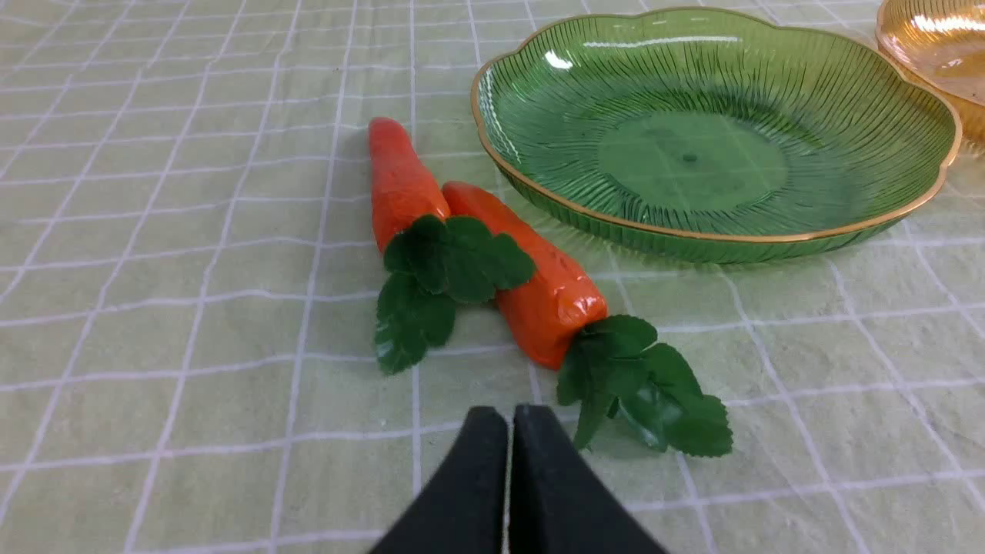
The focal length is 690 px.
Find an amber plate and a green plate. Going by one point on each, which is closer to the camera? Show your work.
Amber plate: pixel (928, 29), depth ≈ 46.7 cm
Green plate: pixel (723, 137), depth ≈ 41.5 cm
Comparison: 41.5 < 46.7
Closer: green plate
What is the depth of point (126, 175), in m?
0.396
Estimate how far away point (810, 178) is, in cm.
38.0
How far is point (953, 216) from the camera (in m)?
0.353
